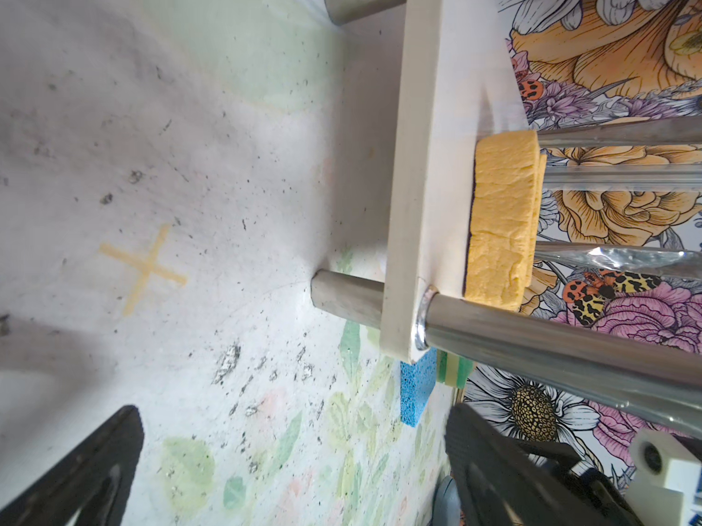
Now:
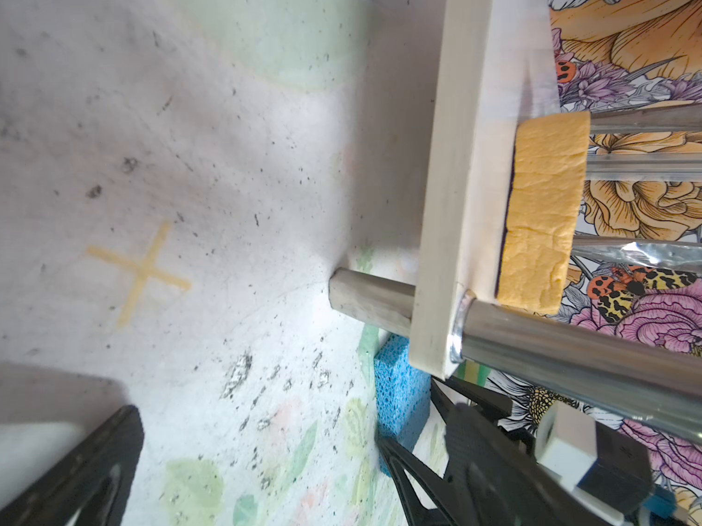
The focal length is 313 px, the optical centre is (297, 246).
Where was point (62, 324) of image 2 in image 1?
[78, 310]
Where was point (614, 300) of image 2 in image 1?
[587, 303]
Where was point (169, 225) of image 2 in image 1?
[168, 227]
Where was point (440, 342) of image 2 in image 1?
[406, 331]
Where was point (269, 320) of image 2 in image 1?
[255, 315]
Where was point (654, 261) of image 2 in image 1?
[617, 264]
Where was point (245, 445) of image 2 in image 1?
[234, 430]
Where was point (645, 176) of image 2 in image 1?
[611, 187]
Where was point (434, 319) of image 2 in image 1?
[400, 311]
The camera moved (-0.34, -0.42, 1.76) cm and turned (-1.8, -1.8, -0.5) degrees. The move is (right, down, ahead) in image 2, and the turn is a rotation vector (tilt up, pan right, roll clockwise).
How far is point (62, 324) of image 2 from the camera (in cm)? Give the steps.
Match in image 1: (78, 310)
Lens distortion: small
Without the rotation = (78, 310) rotated by (1.8, 1.8, 0.5) degrees = (93, 297)
Parallax in x = 93 - 62 = 31 px
Pixels from centre = 93 - 297 = -204 px
Depth = (focal length × move right - pixels from centre × move ahead) / parallax = (313 × (-0.34) - (-204) × 1.76) / 31 = (-106.42 - (-359.04)) / 31 = 252.62 / 31 = 8.1 cm
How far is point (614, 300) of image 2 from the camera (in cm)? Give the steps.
Match in image 1: (587, 303)
Lens distortion: small
Without the rotation = (587, 303) rotated by (1.8, 1.8, 0.5) degrees = (604, 297)
Parallax in x = 604 - 614 = -10 px
Pixels from centre = 604 - 297 = 307 px
Depth = (focal length × move right - pixels from centre × move ahead) / parallax = (313 × (-0.34) - 307 × 1.76) / (-10) = (-106.42 - 540.32) / (-10) = -646.74 / (-10) = 64.7 cm
